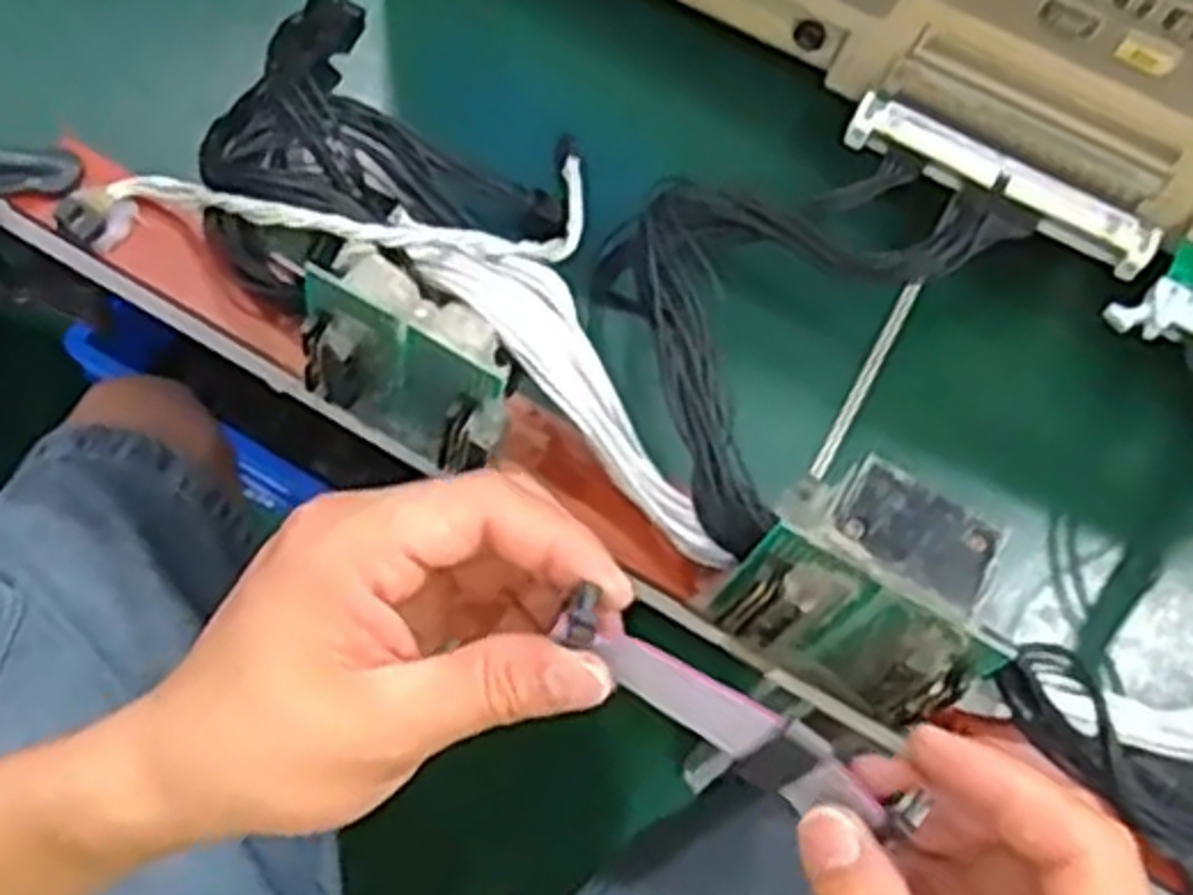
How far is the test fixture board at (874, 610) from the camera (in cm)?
34.8
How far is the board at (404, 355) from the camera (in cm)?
37.1
